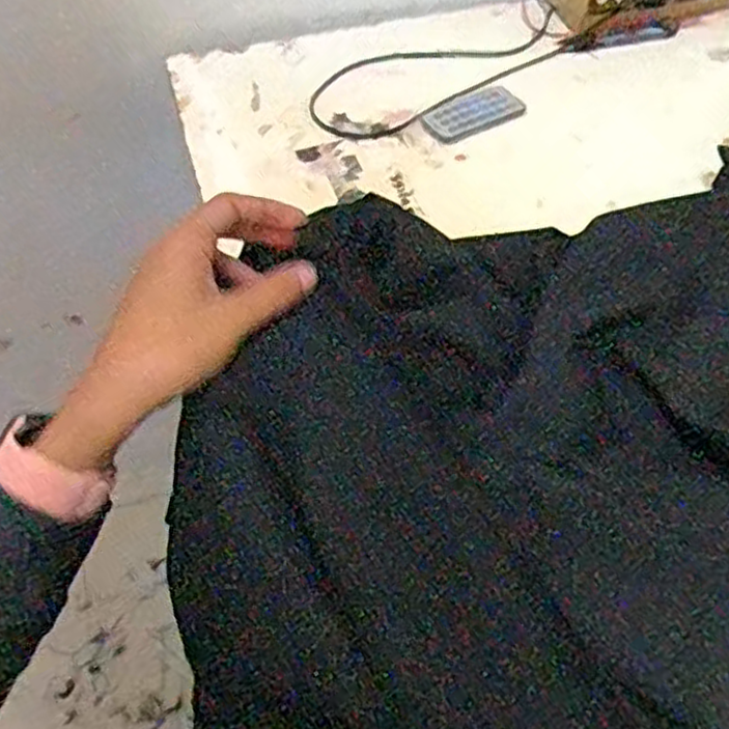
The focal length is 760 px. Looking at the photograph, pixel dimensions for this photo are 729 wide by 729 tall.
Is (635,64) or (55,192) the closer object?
(635,64)

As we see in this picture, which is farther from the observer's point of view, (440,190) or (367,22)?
(367,22)

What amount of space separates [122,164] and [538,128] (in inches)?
16.65

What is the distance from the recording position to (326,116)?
63.5cm

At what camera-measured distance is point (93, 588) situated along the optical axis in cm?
114.5

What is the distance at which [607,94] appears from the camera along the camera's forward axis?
0.647 meters

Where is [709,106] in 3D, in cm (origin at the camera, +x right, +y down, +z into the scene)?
(29.3, -21.9, 64.7)

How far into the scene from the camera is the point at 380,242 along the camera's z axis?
1.460 ft

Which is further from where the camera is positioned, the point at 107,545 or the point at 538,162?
the point at 107,545

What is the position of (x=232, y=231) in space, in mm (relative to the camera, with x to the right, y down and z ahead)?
(-71, -72, 409)

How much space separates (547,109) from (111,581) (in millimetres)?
925

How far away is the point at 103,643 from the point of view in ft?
3.625

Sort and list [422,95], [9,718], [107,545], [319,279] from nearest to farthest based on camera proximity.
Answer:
[319,279] < [422,95] < [9,718] < [107,545]

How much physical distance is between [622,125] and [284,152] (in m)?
0.277

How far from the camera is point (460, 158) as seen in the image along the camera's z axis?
60.8 centimetres

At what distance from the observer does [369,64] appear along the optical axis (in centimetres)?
67.6

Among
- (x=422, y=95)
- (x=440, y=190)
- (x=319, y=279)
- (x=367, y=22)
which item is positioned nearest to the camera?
(x=319, y=279)

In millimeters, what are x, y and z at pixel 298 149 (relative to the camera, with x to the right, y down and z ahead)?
(-54, -174, 615)

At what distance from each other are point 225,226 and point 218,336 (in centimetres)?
6.1

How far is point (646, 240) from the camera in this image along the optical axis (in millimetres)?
483

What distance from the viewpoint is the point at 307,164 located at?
1.984ft

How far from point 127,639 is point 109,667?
0.143ft

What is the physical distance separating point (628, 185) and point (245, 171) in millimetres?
299
